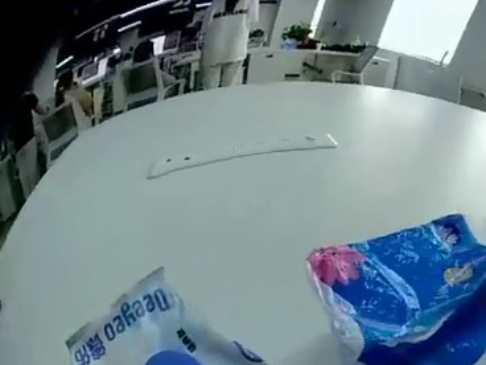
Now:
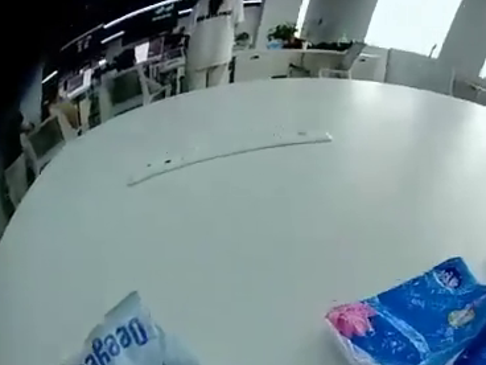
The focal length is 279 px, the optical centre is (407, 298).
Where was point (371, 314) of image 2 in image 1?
moved
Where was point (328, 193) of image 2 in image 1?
[330, 194]
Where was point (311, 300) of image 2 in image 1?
[308, 283]
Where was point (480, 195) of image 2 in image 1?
[471, 200]
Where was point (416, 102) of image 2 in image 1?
[424, 109]
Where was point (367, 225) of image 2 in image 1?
[362, 223]
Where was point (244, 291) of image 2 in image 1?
[253, 273]
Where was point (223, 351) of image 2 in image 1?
[232, 319]
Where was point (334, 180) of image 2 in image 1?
[337, 182]
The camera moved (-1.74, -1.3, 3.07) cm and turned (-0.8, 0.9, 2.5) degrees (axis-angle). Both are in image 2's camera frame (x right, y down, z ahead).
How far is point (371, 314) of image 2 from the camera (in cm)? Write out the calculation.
Match in image 1: it moved, so can't triangulate
Depth by eye ≈ 17.1 cm
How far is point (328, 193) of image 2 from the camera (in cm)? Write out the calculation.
Match in image 1: (330, 194)
Lens distortion: too large to triangulate
Depth by eye ≈ 25.4 cm
